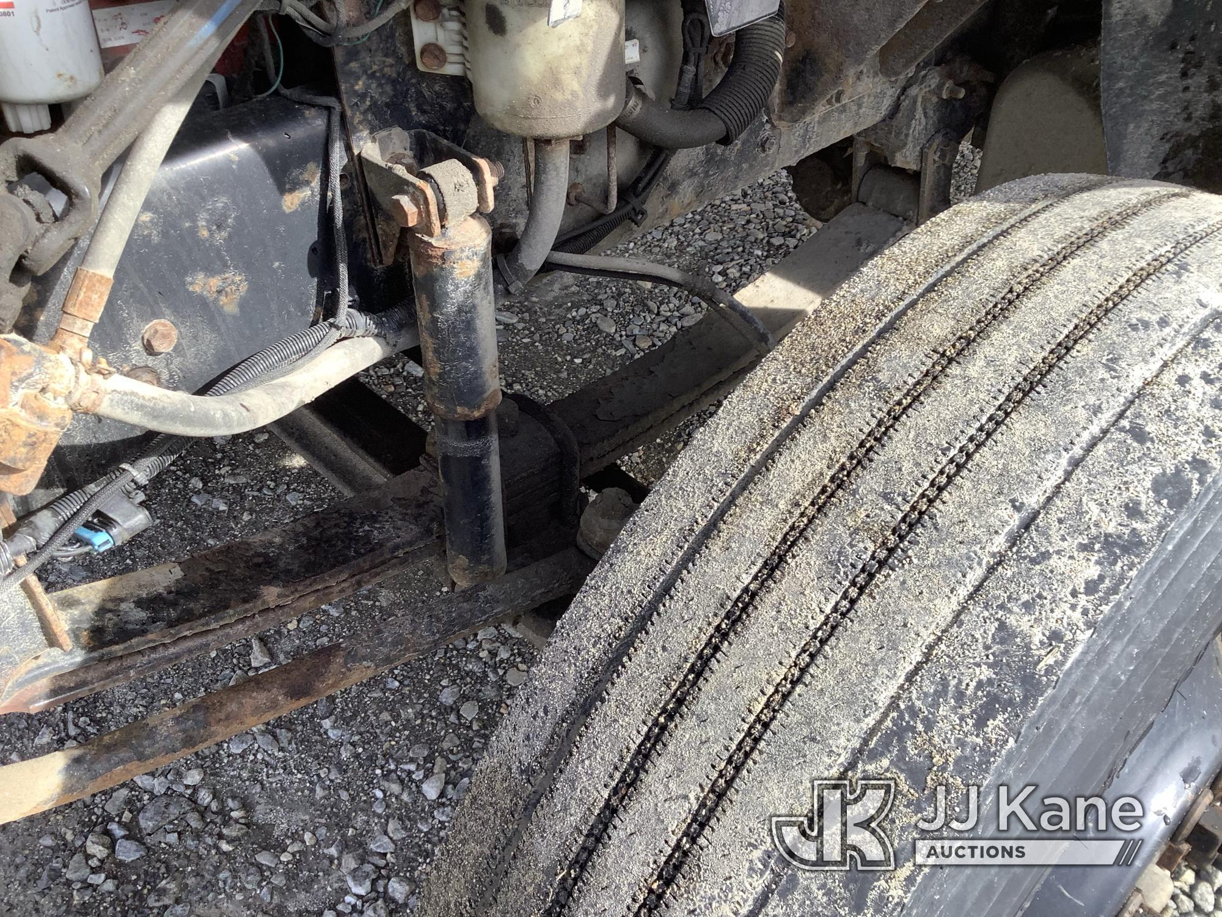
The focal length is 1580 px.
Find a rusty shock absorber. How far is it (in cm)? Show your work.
Pixel: (452, 326)
Endpoints: (426, 132), (485, 579)
Apparent span = sqrt((485 - 426)**2 + (579 - 132)**2) = 451 px
Physical span ~ 42.4 cm
Distance from the camera = focal length * physical span / apparent span = 1580 * 42.4 / 451 = 148.5 cm
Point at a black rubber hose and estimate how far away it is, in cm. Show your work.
Pixel: (669, 279)
Endpoints: (552, 252), (775, 340)
Apparent span = sqrt((775 - 552)**2 + (340 - 252)**2) = 240 px
Physical span ~ 28.6 cm
Distance from the camera = focal length * physical span / apparent span = 1580 * 28.6 / 240 = 188.3 cm
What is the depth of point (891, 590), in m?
1.271
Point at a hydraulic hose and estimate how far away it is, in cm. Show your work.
Pixel: (247, 401)
Endpoints: (93, 411), (413, 342)
Apparent span = sqrt((413 - 93)**2 + (411 - 342)**2) = 327 px
Physical span ~ 28.4 cm
Distance from the camera = focal length * physical span / apparent span = 1580 * 28.4 / 327 = 137.2 cm
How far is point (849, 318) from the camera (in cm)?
146.4
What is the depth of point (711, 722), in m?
1.284
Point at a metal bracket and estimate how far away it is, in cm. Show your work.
Pixel: (423, 180)
Endpoints: (360, 159), (493, 199)
Apparent span = sqrt((493 - 360)**2 + (199 - 159)**2) = 139 px
Physical span ~ 12.6 cm
Distance from the camera = focal length * physical span / apparent span = 1580 * 12.6 / 139 = 143.2 cm
